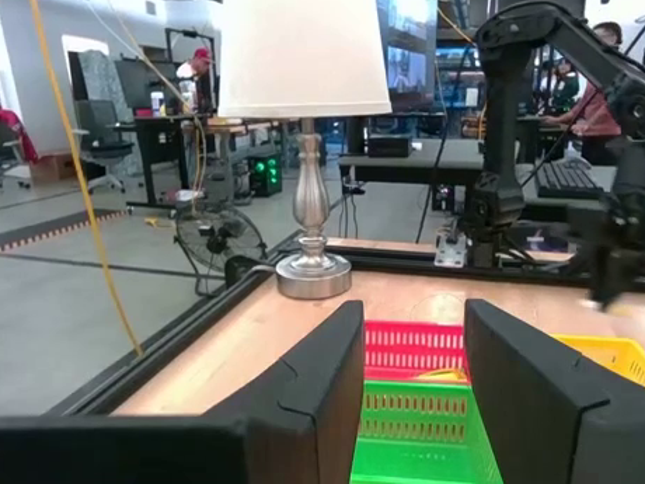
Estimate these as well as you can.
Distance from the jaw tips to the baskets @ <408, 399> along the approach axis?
Approx. 0.236 m.
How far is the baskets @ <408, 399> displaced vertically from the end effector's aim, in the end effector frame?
Down 0.220 m.
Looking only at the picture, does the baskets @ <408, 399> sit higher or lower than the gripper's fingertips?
Lower.
